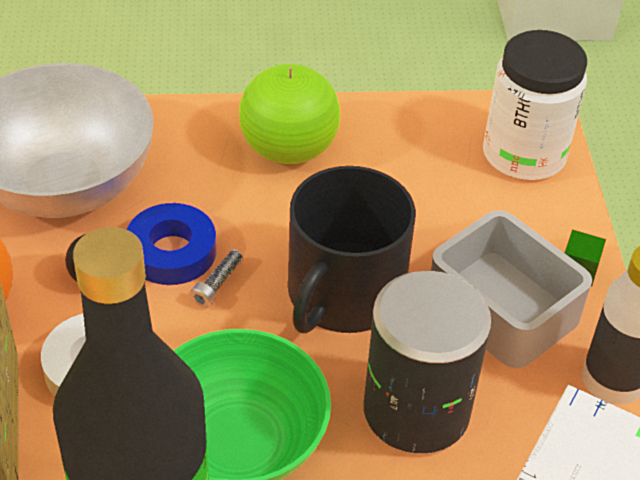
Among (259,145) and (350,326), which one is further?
(259,145)

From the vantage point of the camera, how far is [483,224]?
90.8cm

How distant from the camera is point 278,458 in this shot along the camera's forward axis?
80.9 cm

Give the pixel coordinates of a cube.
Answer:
(585, 250)

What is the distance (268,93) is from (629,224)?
139.2 cm

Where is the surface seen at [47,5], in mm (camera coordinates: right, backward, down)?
(-578, -2590, -498)

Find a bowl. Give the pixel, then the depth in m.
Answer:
[257, 403], 0.839 m

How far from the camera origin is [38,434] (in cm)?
82.1

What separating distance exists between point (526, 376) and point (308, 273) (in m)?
0.176

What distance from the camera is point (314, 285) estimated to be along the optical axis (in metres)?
0.828

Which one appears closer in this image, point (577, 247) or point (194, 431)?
point (194, 431)

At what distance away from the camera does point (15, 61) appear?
2.461 meters

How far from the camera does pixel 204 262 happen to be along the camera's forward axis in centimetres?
91.5

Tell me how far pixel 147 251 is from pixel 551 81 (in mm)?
331

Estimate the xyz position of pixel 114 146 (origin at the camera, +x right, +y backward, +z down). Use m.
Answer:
(-0.168, -0.997, -0.076)

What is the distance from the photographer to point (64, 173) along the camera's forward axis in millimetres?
985

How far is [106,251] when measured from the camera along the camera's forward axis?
532 mm

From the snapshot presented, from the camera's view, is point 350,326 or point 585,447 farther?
point 350,326

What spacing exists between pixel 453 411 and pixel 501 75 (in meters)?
0.297
